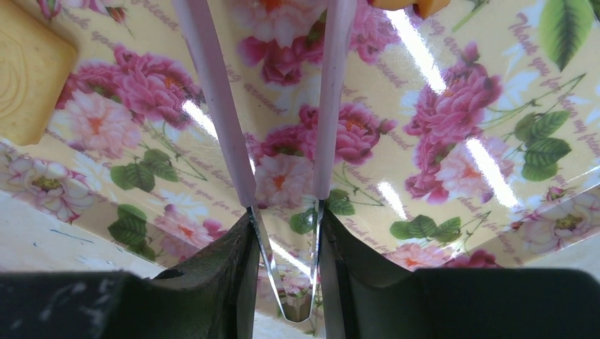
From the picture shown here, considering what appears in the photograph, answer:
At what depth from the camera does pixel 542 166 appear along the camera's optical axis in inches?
5.08

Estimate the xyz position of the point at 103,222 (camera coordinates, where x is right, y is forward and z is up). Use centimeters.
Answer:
(-10.0, 15.4, -2.6)

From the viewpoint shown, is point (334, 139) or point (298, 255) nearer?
point (334, 139)

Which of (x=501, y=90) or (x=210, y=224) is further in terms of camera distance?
(x=210, y=224)

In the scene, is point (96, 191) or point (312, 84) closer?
point (312, 84)

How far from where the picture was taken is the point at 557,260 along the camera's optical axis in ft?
0.560

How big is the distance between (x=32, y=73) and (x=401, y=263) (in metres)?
0.186

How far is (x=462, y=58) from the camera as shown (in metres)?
0.104

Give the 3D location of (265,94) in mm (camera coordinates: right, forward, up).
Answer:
(-13, 114, 29)

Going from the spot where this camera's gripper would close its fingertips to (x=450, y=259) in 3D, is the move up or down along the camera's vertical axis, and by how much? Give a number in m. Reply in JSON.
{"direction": "down", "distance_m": 0.029}

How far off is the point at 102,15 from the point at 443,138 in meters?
0.131

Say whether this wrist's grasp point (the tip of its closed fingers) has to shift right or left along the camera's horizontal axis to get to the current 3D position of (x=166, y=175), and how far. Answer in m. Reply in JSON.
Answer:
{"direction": "left", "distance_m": 0.058}

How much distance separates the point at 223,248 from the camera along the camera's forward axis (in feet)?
0.306

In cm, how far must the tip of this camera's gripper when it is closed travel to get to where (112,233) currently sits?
9.3

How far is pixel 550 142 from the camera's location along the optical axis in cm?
12.2

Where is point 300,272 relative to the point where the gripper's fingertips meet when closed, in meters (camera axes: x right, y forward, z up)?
(0.004, 0.034, -0.040)

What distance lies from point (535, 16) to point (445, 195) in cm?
7.5

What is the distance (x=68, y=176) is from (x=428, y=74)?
16.7cm

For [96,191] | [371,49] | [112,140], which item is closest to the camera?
[371,49]

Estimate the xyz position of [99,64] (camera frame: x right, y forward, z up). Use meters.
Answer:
(-0.074, 0.111, 0.039)

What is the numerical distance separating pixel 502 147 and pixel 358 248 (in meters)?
0.079

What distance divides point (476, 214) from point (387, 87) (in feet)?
0.271

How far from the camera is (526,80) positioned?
107mm

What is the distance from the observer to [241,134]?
0.114 meters

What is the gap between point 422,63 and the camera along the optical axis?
0.345 feet

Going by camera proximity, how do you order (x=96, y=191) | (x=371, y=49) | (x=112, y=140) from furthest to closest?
(x=96, y=191) > (x=112, y=140) > (x=371, y=49)

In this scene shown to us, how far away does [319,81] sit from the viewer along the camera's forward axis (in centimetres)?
11.0
